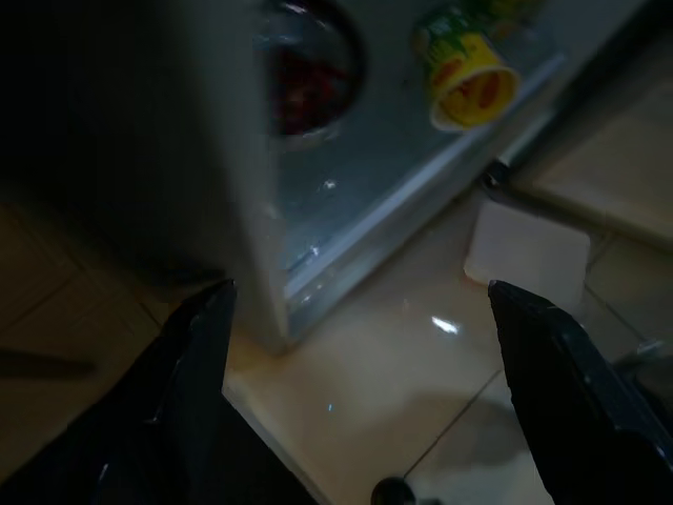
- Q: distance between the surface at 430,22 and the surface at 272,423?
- 543 millimetres
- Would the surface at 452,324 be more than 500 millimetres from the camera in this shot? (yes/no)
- yes
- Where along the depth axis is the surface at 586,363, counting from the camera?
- 71 millimetres
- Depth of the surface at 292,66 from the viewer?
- 362 millimetres
